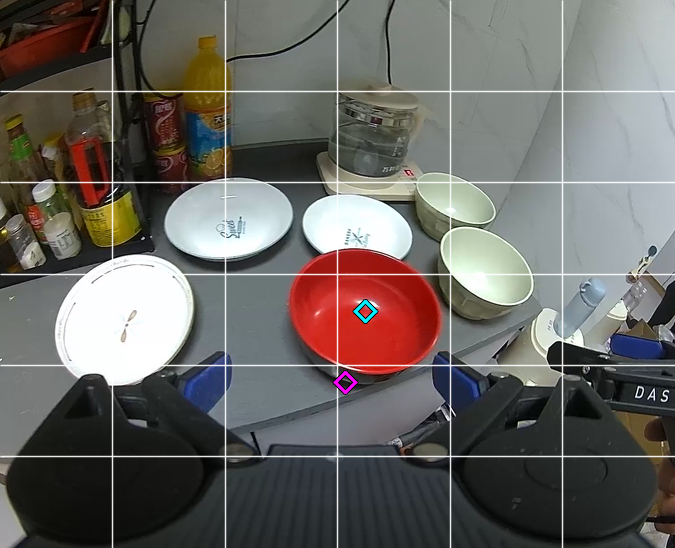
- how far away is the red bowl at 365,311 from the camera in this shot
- About 420 mm.
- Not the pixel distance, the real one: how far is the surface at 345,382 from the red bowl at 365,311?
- About 95 mm.
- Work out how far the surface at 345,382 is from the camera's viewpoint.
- About 371 mm.
